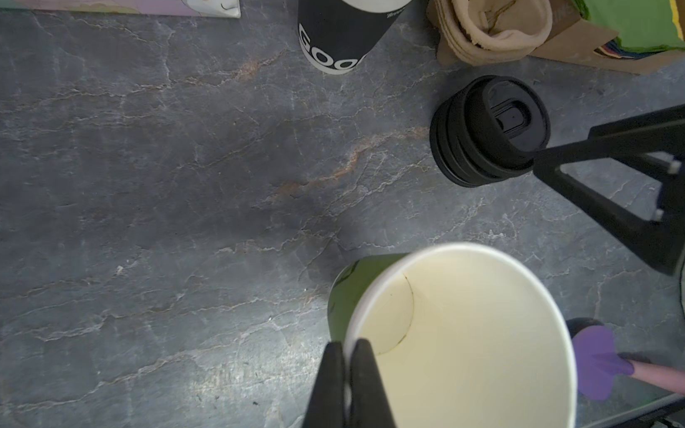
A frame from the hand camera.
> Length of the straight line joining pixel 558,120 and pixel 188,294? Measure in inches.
The distance from pixel 558,120 to pixel 188,294 is 16.5 inches.
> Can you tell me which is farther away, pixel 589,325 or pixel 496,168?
Of pixel 589,325 and pixel 496,168, the one with the larger depth is pixel 589,325.
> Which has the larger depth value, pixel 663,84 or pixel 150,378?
Between pixel 663,84 and pixel 150,378, the object deeper in the scene is pixel 663,84.
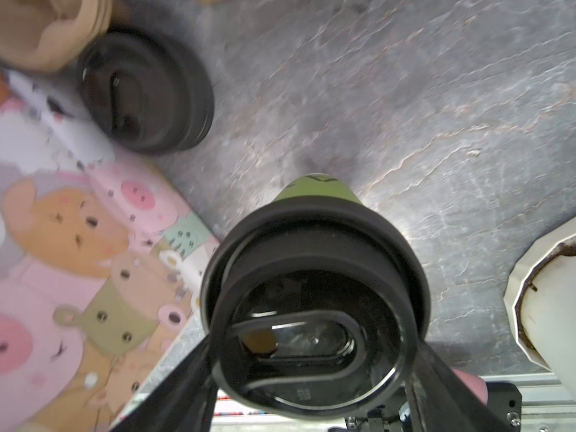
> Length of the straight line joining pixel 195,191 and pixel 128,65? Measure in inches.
The distance from pixel 195,191 to pixel 128,65 is 4.2 inches.
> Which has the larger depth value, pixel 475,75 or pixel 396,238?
Between pixel 475,75 and pixel 396,238, the object deeper in the scene is pixel 475,75.
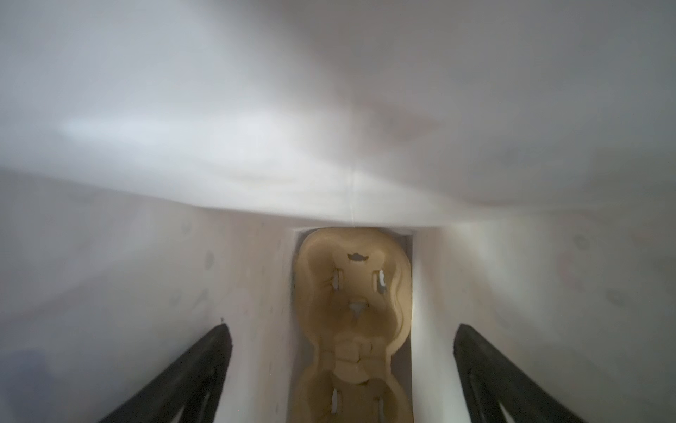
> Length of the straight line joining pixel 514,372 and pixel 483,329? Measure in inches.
The distance from pixel 514,372 to pixel 483,329 is 1.9 inches.
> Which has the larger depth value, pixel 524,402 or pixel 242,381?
Between pixel 524,402 and pixel 242,381, the object deeper in the scene is pixel 242,381.
